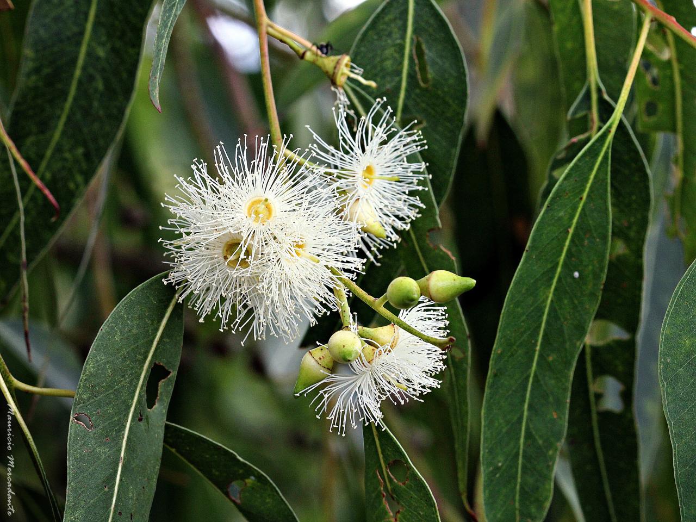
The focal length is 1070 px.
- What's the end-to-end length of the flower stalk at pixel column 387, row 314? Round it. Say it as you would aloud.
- Four centimetres.
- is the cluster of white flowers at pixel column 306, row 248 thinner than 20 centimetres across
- Yes.
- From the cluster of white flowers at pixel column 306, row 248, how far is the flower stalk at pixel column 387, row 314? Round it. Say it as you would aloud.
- Four centimetres.
